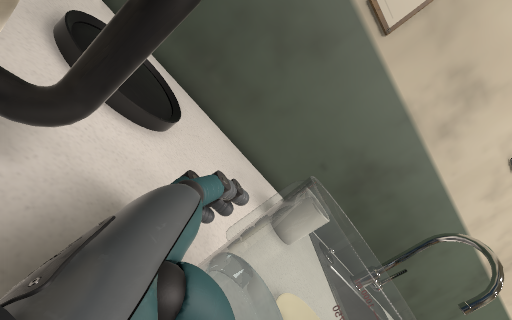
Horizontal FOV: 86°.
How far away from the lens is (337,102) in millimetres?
662

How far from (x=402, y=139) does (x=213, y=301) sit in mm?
759

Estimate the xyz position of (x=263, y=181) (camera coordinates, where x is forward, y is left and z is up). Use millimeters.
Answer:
(704, -19, -55)

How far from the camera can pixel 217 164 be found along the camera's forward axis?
494 millimetres

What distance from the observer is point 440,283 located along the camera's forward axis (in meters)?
1.04

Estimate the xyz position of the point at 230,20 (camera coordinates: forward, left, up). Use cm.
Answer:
(55.7, 5.2, 28.3)

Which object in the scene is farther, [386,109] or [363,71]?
[386,109]

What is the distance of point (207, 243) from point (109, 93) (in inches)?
8.14

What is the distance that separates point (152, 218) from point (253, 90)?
0.56 m

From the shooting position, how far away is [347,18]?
57.9 cm

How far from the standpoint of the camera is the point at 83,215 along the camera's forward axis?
0.644 feet

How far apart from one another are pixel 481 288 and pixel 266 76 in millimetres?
1199

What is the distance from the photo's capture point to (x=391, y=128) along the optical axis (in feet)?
2.33

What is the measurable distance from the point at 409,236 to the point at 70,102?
1.01 metres

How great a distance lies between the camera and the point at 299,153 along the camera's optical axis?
71.5 cm

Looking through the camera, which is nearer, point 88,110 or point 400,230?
point 88,110

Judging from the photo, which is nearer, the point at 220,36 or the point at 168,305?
the point at 168,305

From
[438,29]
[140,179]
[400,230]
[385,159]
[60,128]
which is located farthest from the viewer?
[400,230]

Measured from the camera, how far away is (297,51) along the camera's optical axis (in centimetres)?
59.9

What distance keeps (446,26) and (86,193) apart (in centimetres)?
75.2

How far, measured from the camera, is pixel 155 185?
293mm

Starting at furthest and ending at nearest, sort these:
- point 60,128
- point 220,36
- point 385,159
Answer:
point 385,159 → point 220,36 → point 60,128

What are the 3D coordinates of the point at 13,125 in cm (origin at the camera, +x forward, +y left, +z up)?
(19.4, 17.1, 2.4)
